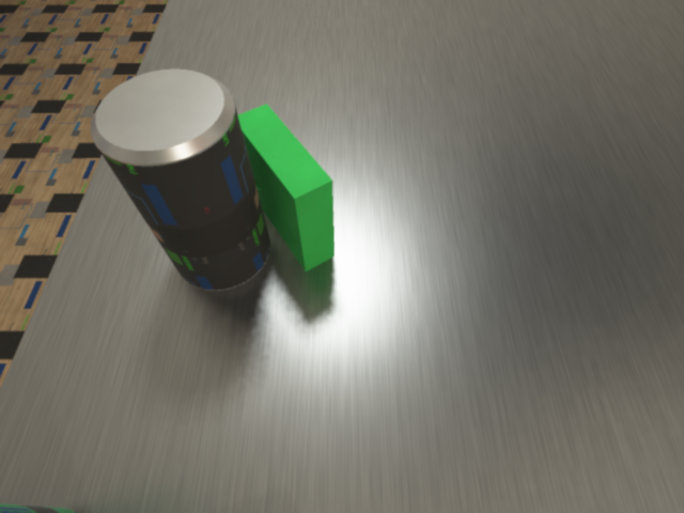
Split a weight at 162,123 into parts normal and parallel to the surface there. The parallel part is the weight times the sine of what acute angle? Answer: 0 degrees.
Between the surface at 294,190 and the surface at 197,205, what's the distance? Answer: 51 millimetres.
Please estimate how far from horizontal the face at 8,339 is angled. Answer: 0 degrees.
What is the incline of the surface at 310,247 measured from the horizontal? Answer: 90 degrees.
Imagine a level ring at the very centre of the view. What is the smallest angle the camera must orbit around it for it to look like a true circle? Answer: 33 degrees.
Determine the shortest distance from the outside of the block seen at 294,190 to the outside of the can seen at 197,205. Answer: 7 millimetres.
